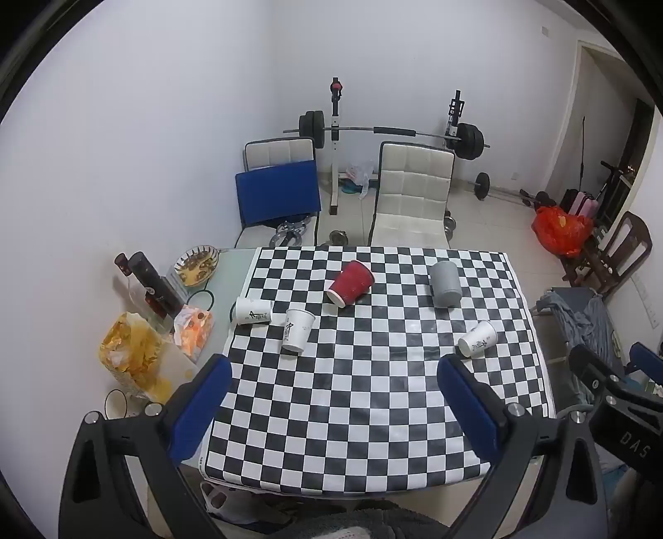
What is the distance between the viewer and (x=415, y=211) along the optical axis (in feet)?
4.59

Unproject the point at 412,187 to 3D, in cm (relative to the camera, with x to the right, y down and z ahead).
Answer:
(44.6, -52.4, 130.6)

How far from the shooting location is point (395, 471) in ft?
1.40

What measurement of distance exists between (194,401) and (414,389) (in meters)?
0.56

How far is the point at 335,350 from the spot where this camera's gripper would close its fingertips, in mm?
507

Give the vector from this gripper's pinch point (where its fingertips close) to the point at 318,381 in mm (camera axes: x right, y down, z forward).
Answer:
(-33, 201, 439)

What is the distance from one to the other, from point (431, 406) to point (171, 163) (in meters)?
1.07

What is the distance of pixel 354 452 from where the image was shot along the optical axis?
0.46 m

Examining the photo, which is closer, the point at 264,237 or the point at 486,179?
the point at 264,237

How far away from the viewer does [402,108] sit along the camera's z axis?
73.53 inches

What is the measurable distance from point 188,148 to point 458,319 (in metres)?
1.11

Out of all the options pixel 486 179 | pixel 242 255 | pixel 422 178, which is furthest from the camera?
pixel 486 179

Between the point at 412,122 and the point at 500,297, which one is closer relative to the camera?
the point at 500,297

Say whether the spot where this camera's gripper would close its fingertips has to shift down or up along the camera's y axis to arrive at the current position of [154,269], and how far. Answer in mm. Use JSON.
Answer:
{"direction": "up", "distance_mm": 64}

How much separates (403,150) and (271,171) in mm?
721

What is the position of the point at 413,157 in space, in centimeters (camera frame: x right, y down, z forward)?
(43.0, -65.6, 119.5)

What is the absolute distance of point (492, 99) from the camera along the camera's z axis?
161.8 centimetres

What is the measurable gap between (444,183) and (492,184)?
1780 mm

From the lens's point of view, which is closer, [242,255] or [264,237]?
[242,255]

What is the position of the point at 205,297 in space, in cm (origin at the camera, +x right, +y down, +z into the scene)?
(-40.0, 5.1, 73.2)

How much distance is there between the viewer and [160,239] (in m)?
0.70

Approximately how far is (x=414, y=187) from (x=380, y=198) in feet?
0.69

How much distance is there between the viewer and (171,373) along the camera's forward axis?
47.3 cm

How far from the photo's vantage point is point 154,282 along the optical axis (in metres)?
0.53

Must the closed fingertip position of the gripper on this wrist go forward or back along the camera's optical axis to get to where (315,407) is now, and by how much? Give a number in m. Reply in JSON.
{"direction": "forward", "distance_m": 0.399}

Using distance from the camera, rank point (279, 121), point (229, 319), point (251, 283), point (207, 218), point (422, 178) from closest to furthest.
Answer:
point (229, 319)
point (251, 283)
point (207, 218)
point (422, 178)
point (279, 121)

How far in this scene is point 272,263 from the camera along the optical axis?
807 millimetres
